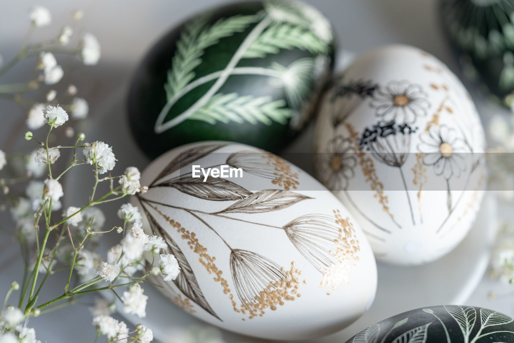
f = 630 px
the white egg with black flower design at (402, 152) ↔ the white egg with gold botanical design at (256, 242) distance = 1.7 in
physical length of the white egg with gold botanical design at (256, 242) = 2.2 in
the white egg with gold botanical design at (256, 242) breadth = 1.5 in
